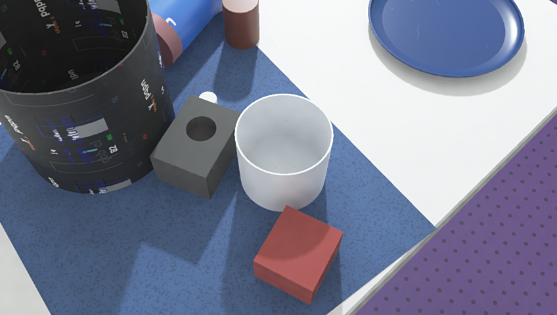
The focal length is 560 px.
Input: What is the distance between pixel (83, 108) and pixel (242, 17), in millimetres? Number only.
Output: 194
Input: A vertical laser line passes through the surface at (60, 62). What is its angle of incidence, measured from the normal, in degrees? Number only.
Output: 89
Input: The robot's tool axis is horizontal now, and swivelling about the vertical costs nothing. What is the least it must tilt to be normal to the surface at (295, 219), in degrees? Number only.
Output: 90
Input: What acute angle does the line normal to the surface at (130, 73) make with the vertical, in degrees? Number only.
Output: 90
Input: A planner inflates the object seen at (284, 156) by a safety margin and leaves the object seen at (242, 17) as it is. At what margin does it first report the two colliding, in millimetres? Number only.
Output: 107
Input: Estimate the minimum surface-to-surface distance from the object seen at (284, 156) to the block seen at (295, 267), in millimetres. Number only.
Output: 9
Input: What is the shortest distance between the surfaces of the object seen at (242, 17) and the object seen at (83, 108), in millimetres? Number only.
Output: 81
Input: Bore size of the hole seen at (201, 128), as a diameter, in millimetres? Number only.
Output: 25
